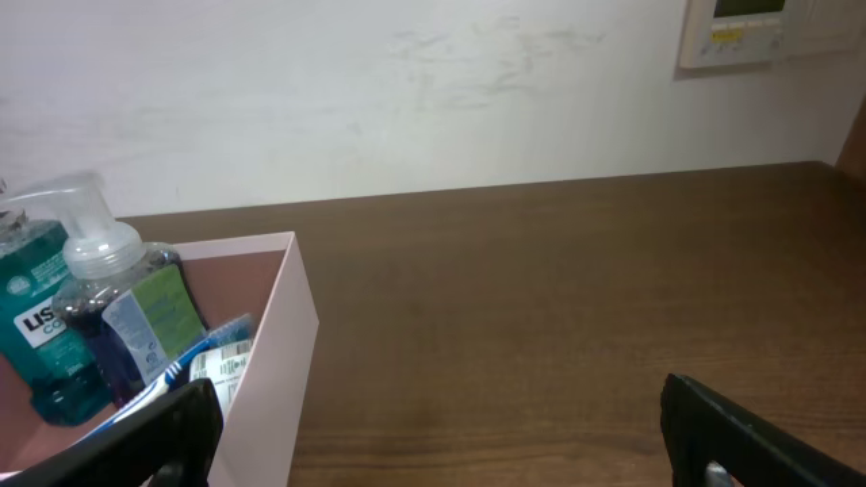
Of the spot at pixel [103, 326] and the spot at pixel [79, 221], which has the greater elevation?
The spot at pixel [79, 221] is higher.
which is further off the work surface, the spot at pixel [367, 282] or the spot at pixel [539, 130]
It's the spot at pixel [539, 130].
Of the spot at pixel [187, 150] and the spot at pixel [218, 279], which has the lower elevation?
It's the spot at pixel [218, 279].
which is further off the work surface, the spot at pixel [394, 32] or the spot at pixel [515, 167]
It's the spot at pixel [394, 32].
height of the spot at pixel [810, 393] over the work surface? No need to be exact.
It's 0.00 m up.
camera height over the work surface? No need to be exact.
It's 0.25 m up.
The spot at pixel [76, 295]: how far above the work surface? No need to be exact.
It's 0.10 m up.
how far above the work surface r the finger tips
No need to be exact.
I'd estimate 0.17 m.
